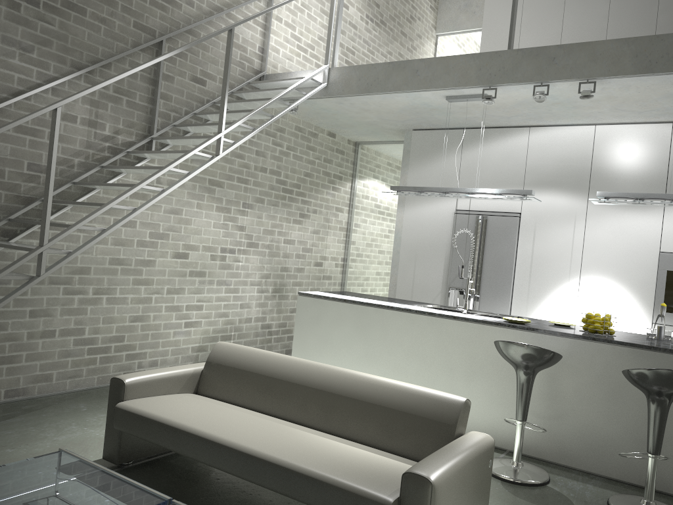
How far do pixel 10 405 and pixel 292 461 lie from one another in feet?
9.30

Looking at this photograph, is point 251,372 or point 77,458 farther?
point 251,372

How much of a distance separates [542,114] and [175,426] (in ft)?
15.4

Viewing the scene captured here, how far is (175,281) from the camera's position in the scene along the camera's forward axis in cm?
577

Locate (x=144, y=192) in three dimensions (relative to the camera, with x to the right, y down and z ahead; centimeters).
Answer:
(-177, -55, 538)

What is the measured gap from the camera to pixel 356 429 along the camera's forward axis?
322cm

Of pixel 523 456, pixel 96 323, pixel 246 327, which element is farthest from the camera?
pixel 246 327

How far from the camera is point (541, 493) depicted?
3.73m

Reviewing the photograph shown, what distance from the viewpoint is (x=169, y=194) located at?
5617 millimetres

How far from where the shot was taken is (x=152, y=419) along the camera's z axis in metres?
3.18

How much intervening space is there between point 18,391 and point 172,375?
1684 millimetres

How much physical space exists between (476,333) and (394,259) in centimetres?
264

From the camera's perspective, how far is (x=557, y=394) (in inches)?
170

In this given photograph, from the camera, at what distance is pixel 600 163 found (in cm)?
601

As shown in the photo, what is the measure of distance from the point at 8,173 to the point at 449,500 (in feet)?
12.5

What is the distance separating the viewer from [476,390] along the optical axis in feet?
15.3

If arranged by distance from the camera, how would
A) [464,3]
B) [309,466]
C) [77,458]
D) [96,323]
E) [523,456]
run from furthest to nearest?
[464,3]
[96,323]
[523,456]
[77,458]
[309,466]

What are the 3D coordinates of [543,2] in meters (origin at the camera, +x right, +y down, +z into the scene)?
(3.02, -3.64, 8.52)

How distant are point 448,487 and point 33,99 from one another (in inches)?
159

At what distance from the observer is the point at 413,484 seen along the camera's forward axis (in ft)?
7.85

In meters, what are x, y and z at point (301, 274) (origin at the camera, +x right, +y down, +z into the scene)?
(-0.45, 0.29, 7.56)

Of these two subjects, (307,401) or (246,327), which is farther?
(246,327)
